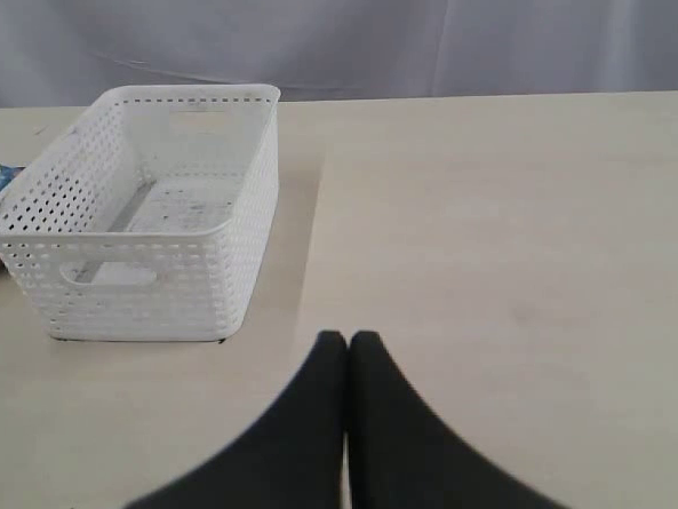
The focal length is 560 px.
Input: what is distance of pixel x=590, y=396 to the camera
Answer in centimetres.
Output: 32.0 centimetres
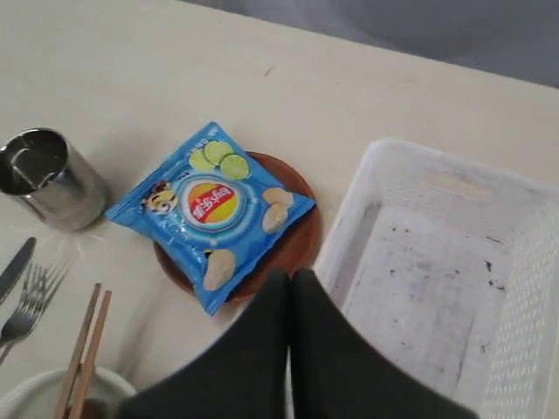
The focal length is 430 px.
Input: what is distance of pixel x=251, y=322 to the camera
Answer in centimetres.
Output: 8.5 centimetres
